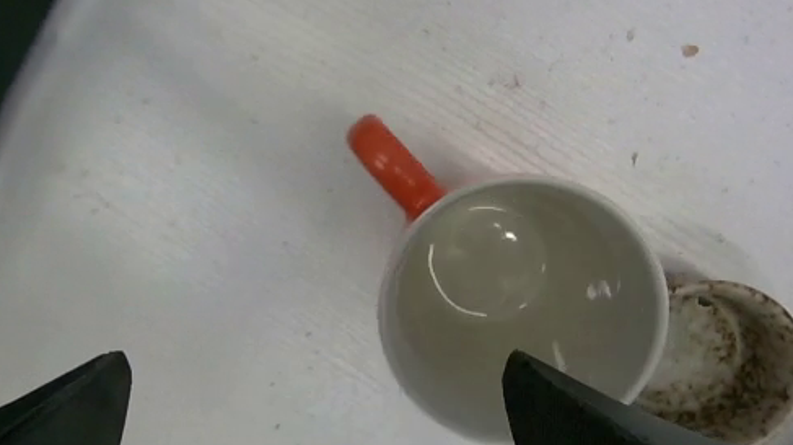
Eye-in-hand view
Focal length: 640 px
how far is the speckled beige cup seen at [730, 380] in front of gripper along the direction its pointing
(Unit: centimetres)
5.2 centimetres

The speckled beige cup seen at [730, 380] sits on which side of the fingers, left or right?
right

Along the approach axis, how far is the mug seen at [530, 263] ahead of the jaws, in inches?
3.8 inches

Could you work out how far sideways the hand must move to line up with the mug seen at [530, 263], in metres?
right: 0.094 metres

